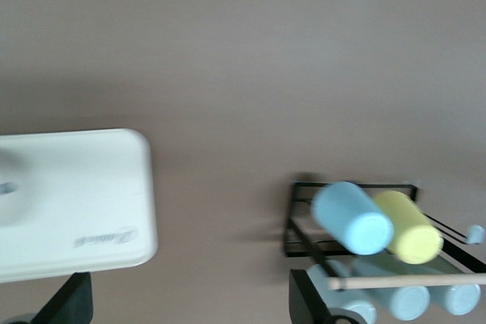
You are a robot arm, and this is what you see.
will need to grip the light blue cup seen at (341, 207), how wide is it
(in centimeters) 6.8 cm
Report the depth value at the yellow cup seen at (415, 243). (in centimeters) 41.4 cm
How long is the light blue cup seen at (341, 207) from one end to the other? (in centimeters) 11.1 cm
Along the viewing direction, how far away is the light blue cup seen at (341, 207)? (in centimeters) 43.0 cm
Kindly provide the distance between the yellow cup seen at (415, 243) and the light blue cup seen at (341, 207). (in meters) 0.099 m
